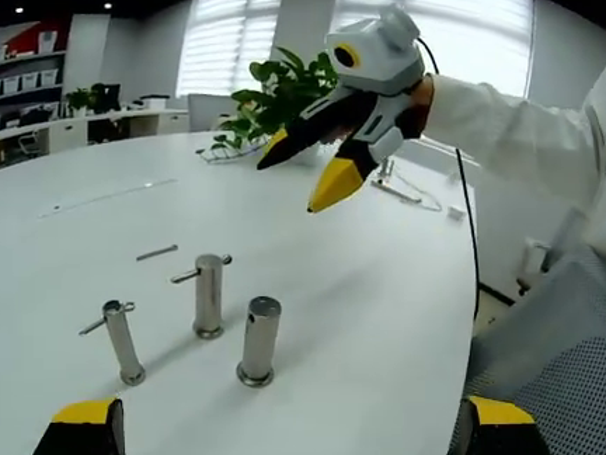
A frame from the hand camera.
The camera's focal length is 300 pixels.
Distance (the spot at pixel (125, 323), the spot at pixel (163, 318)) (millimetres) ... 83
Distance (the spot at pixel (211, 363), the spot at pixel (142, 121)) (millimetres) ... 3519
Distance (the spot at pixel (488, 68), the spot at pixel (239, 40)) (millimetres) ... 2659
